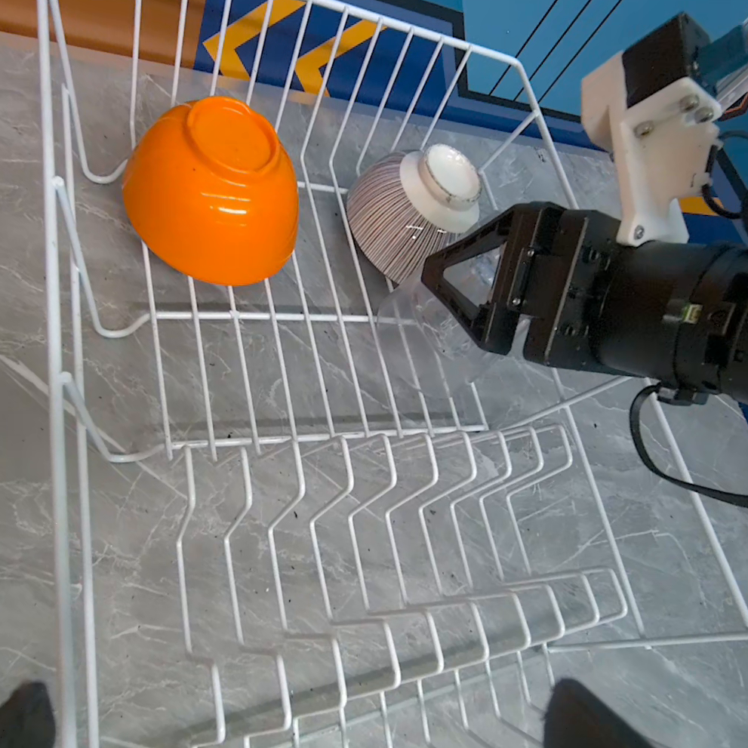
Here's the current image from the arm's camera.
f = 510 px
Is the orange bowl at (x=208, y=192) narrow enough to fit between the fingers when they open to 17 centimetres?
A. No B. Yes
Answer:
B
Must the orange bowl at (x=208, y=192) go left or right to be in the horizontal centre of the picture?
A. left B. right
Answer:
B
